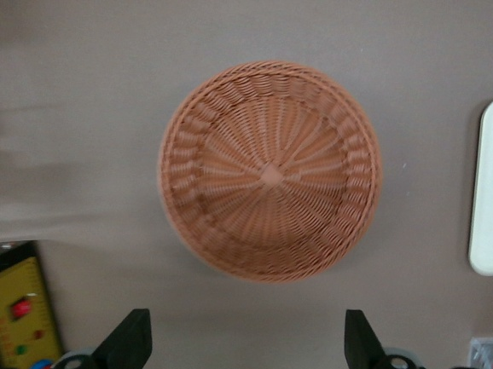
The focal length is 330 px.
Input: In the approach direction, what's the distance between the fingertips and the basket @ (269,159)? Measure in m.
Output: 0.327 meters
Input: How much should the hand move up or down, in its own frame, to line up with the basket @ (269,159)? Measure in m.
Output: 0.070 meters up
